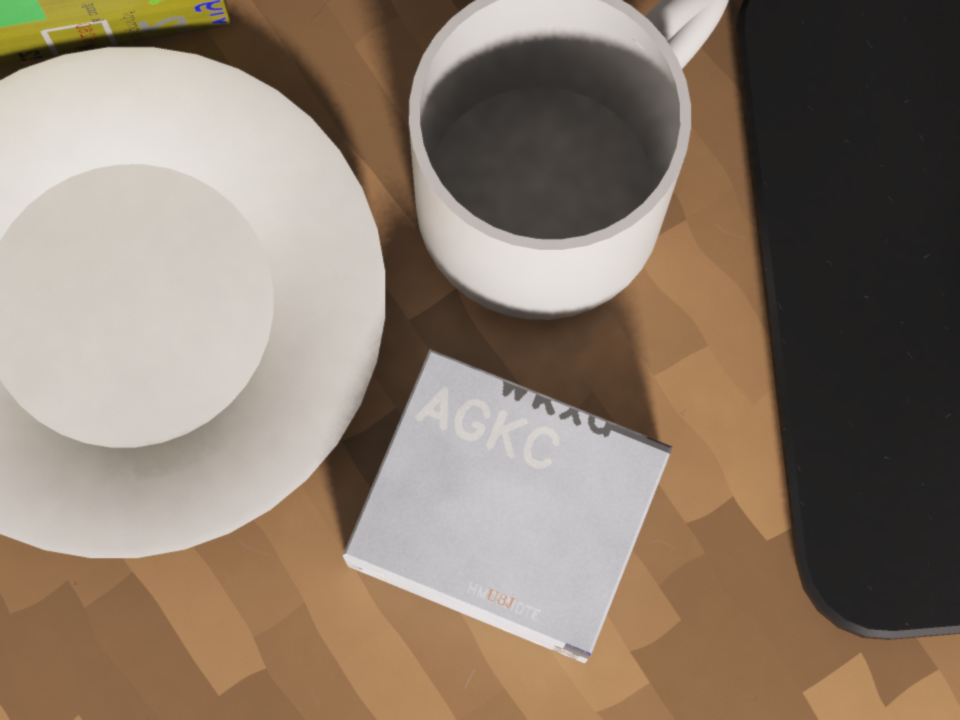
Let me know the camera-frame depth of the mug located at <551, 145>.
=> It's about 66.6 cm away.
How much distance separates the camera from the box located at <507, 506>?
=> That's 61.6 cm.
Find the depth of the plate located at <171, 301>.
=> About 65.5 cm.
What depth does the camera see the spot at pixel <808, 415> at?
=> That's 64.3 cm.
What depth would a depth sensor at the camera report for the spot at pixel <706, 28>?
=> It's about 64.0 cm away.
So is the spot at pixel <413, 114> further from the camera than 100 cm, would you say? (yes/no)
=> No.
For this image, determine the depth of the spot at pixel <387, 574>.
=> Roughly 61.5 cm.
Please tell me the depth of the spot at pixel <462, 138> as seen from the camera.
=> Looks like 66.7 cm.
